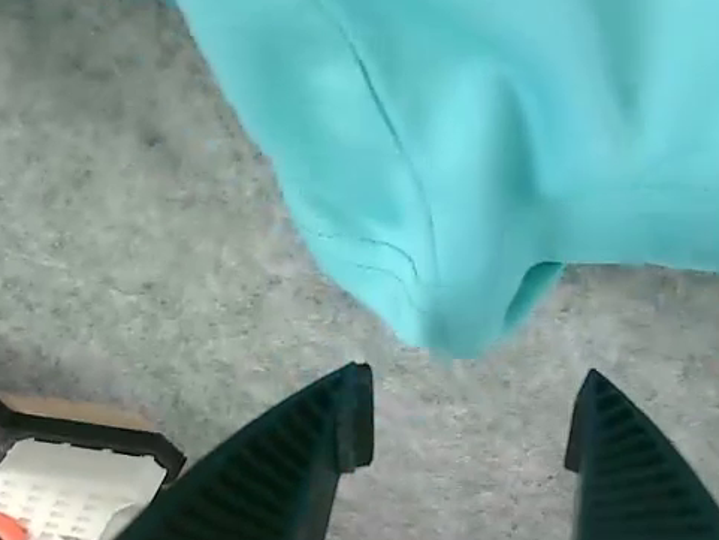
Is the point at 504,412 less than 10 centimetres out from the lens?
No.
What distance is the point at 399,401 from the camera at?
20.6 centimetres.
How far is the point at 60,480 from me, looking through this camera?
24.7 centimetres.
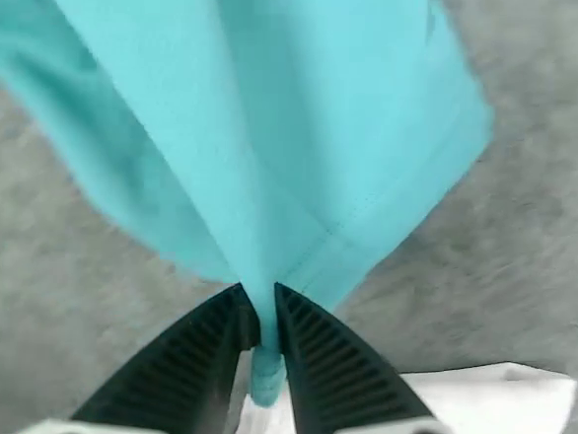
Is the point at 73,271 less than 10 centimetres out from the lens?
No.
What distance is the point at 159,389 from the camera at?
8.8 centimetres.
How far is the point at 415,28 from me, looking through this camera?
16.5 centimetres.
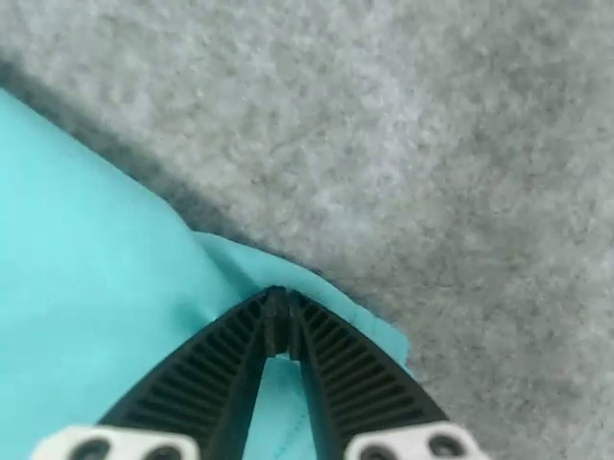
Is the point at 95,276 less than 8 centimetres out from the lens?
No.
What distance is the point at 472,356 from the camera at?
13.7 centimetres.
How far is the point at 62,123 from me, looking through this camera?
10.5 centimetres.
